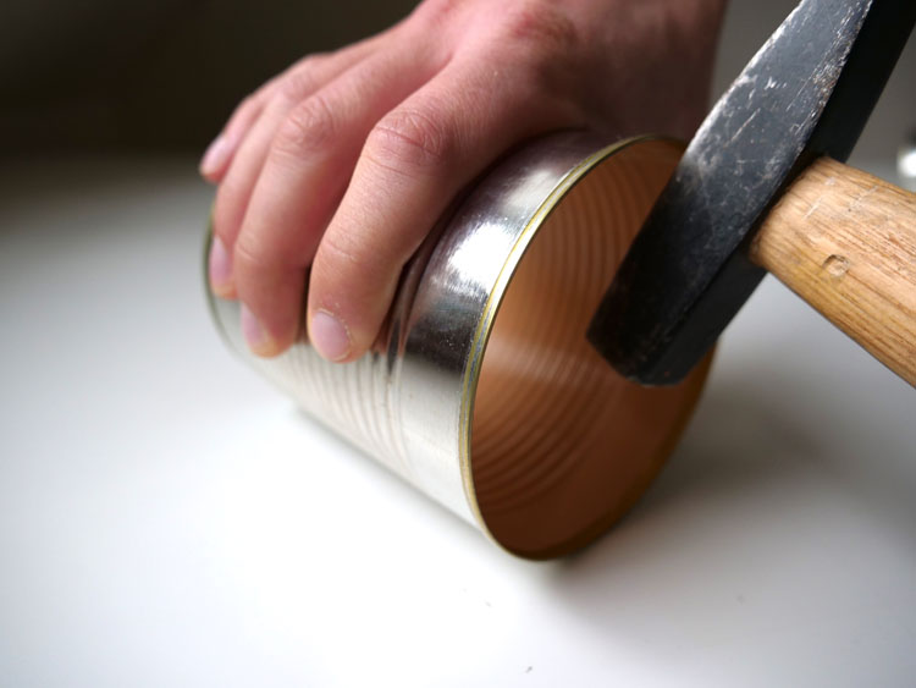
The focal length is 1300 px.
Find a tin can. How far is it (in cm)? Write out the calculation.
Pixel: (508, 352)
Edge pixels: (446, 506), (600, 143)
Apparent size = sqrt((600 - 446)**2 + (506 - 143)**2) = 394 px
Actual size ~ 9.2 cm
Distance = focal length * actual size / apparent size = 1300 * 9.2 / 394 = 30.4 cm
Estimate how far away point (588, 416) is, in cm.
32.4
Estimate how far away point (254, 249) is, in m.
0.29
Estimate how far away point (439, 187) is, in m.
0.27
